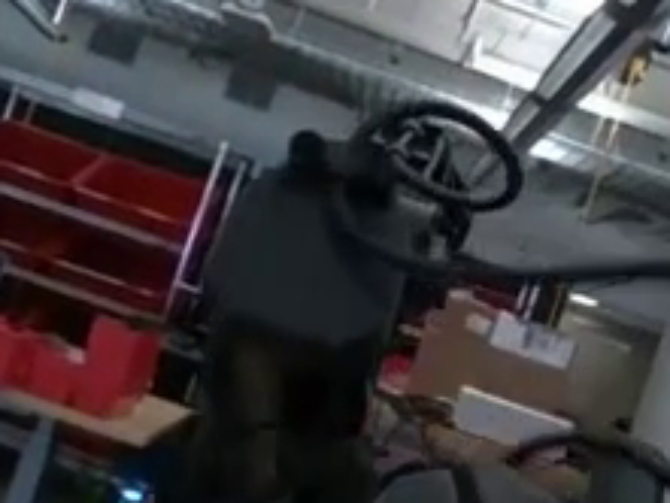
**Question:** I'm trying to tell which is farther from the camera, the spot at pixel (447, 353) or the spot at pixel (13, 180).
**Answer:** the spot at pixel (13, 180)

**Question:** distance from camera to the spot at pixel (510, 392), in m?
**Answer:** 2.62 meters

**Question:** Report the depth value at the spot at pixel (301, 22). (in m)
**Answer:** 4.81 meters

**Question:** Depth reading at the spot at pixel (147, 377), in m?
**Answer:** 2.43 meters

